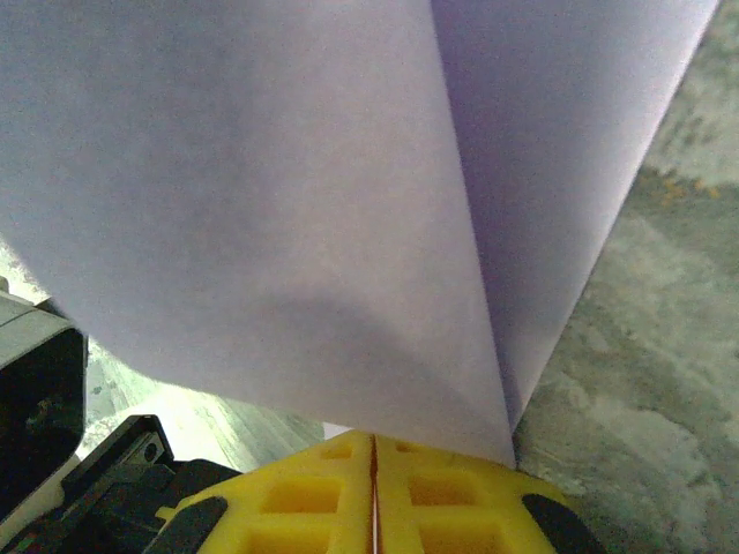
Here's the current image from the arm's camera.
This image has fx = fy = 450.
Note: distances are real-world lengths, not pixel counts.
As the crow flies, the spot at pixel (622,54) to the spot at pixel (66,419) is 13.3cm.
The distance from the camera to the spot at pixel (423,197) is 6.1cm.
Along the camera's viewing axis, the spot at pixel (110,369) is 55.2cm out.
